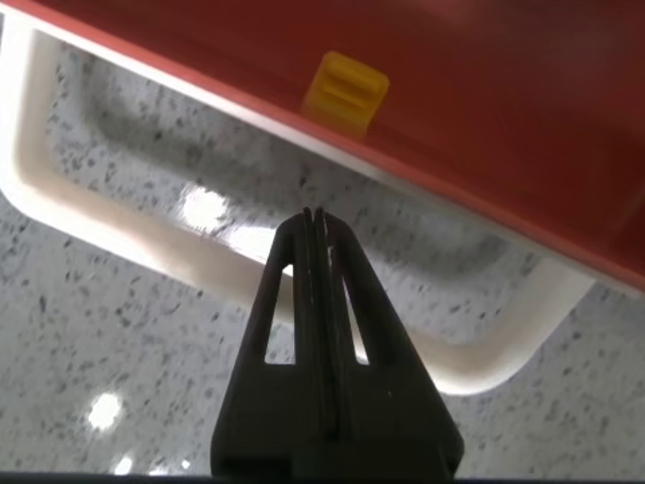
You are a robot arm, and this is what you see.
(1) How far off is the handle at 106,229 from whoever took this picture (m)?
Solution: 0.142 meters.
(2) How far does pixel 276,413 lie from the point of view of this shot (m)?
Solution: 0.073 meters.
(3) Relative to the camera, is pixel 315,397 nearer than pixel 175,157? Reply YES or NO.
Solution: YES.
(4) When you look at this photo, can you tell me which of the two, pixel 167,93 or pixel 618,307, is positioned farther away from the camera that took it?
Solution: Pixel 618,307.
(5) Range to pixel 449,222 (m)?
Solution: 0.151 meters.
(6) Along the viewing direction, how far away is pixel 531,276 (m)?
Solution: 0.157 meters.
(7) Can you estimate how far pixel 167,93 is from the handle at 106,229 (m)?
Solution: 0.050 meters.
